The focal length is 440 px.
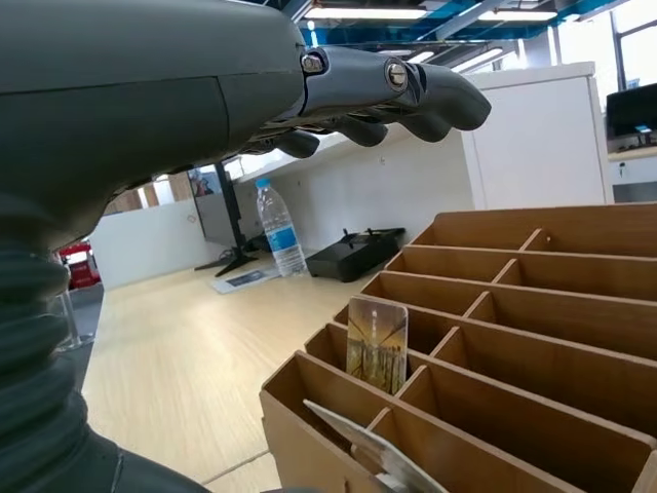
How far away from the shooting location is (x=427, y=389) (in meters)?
0.192

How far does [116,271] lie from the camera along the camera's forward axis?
132.3cm

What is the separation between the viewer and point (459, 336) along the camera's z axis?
0.201 m

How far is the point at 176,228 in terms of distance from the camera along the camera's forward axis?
54.90 inches
